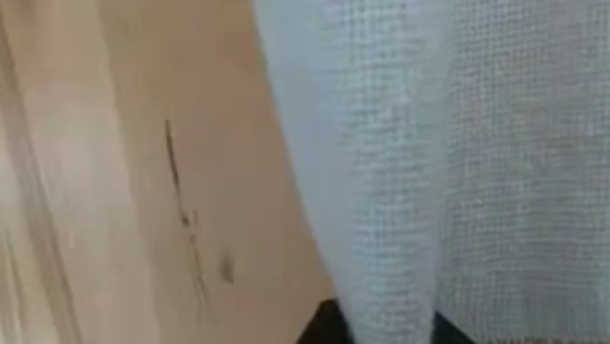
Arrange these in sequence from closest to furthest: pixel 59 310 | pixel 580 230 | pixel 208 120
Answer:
pixel 580 230, pixel 208 120, pixel 59 310

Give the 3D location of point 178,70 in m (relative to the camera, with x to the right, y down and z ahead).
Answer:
(-0.026, -0.021, 0.148)

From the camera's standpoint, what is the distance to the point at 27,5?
0.538ft

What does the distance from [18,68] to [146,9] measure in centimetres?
4.2

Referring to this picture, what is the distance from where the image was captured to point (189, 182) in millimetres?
152

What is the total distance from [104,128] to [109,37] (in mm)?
20

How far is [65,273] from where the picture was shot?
0.573 ft

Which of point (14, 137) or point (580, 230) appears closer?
point (580, 230)

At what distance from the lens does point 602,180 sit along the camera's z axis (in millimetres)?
111

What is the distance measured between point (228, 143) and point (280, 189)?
0.58 inches

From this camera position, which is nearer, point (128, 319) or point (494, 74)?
point (494, 74)

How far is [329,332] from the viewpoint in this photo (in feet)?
0.29

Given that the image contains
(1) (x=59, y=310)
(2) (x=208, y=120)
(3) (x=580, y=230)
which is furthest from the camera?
(1) (x=59, y=310)

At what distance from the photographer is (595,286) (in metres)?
0.11

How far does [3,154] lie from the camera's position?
17.7 cm

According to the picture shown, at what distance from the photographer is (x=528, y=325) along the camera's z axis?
12.0cm

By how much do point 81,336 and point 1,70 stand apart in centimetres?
6.9

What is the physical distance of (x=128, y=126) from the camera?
157mm

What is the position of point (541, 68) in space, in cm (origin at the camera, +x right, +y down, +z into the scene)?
(3.8, -1.6, 11.3)

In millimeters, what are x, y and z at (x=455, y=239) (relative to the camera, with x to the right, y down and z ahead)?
(26, 12, 122)

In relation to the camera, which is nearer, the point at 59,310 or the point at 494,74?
the point at 494,74

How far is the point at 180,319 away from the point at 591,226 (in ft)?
0.30

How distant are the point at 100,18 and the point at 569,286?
0.11 metres
